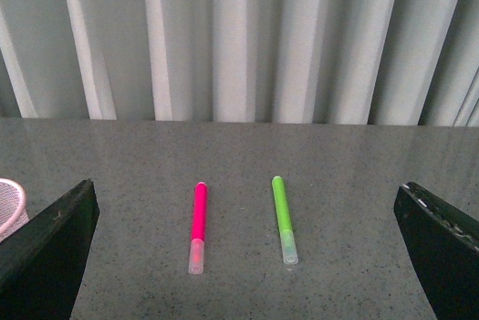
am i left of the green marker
yes

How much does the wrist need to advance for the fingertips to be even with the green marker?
roughly 23.8 cm

